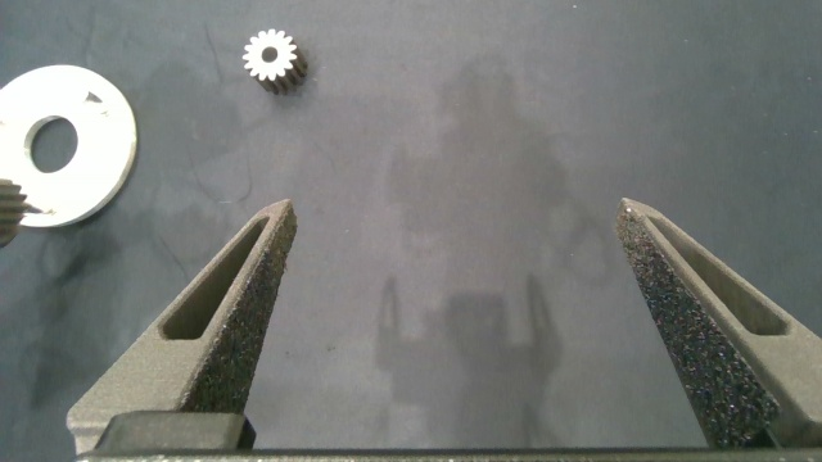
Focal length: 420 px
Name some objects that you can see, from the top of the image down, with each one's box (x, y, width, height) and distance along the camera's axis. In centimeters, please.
- small metal gear: [243, 30, 64, 65]; 32.4 cm
- silver metal ring: [0, 65, 136, 162]; 34.3 cm
- small metal gear: [0, 180, 30, 68]; 28.0 cm

